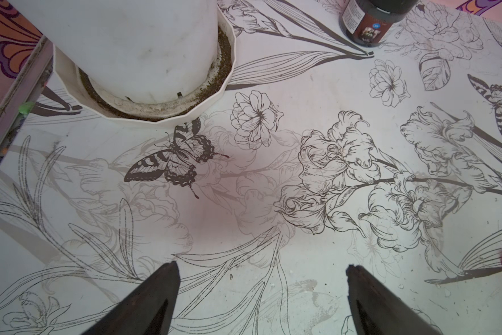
how far left right up down to get on the white pot near (143, 45)
In cm, please. -> left: 8.2; up: 9.8
What up/down adjustment of the end effector, in its own frame, centers it on the dark jar, in cm? -> up: 13.3
On which side, left or right, of the fingers is the dark jar? -> right
